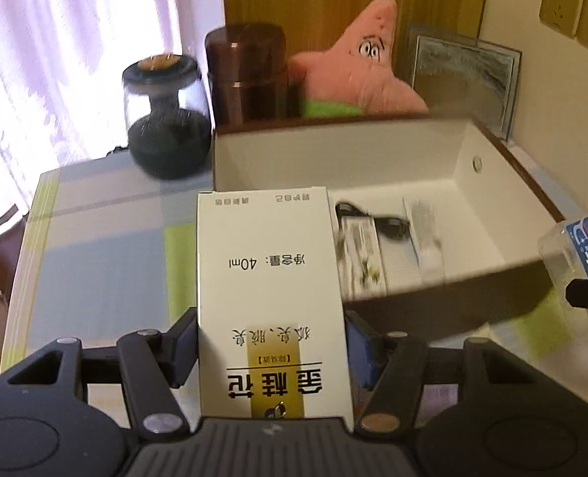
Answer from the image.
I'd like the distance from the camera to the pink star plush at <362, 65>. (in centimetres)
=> 48.6 cm
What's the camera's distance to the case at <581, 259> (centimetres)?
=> 19.6 cm
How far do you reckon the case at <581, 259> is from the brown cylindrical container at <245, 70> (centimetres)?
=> 41.5 cm
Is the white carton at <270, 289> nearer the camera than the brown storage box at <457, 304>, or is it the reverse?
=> the white carton
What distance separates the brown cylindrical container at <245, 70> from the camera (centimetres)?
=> 43.3 cm
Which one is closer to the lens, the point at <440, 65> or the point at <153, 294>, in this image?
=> the point at <153, 294>
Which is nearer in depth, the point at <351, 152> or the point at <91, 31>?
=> the point at <351, 152>
